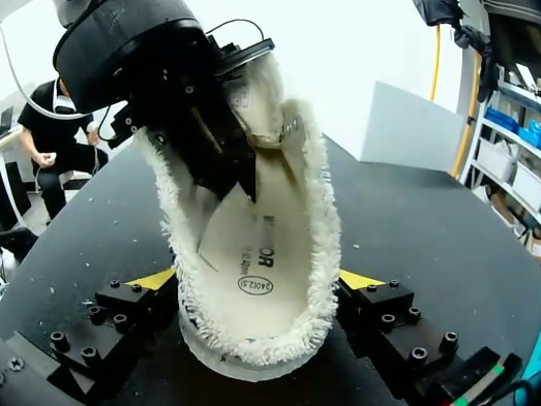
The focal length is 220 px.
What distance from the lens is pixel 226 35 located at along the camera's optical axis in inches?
42.57

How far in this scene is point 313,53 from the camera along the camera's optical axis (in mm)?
1206

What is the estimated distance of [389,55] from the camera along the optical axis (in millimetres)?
1221

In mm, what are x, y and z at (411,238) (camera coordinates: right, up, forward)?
(139, -35, 182)

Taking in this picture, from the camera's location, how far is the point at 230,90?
13.4cm

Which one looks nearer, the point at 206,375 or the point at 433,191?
the point at 206,375

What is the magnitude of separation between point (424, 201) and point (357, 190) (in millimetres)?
109

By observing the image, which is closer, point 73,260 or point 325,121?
point 73,260

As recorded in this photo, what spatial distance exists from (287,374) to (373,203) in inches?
7.98

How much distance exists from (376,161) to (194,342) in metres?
0.38

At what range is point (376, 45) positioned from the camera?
118.2 centimetres

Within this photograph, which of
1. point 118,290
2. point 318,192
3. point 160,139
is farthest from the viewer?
point 160,139

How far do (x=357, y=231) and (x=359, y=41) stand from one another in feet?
5.38

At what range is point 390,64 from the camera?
1265 mm

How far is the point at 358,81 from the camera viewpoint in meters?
0.32

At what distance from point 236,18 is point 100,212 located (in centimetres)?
147.0

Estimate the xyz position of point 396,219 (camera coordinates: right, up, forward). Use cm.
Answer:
(13.6, -1.9, 20.8)

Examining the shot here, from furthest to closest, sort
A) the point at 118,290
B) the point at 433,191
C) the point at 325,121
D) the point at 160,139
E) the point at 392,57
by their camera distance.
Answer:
the point at 392,57 > the point at 325,121 > the point at 433,191 > the point at 160,139 > the point at 118,290

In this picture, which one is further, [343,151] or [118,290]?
[343,151]

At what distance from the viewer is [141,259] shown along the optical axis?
130 millimetres

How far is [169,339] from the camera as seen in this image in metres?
0.09

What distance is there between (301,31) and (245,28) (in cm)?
37.0

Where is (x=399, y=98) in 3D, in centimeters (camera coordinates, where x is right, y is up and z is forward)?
(22.3, 17.3, 29.3)
